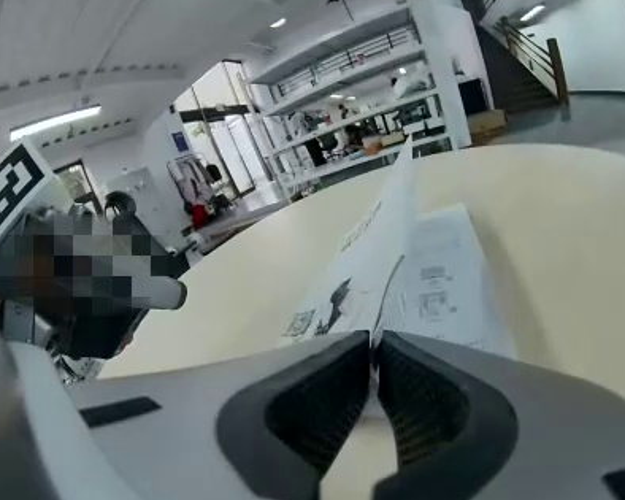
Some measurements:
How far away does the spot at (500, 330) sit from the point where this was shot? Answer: 11.9 cm.
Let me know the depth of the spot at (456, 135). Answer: 198.4 cm.
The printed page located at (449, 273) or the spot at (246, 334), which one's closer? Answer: The printed page located at (449, 273).
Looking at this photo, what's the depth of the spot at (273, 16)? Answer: 223.0 cm.
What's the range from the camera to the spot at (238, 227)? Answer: 396.6 cm.
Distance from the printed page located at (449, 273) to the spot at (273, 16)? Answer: 358.8 cm.
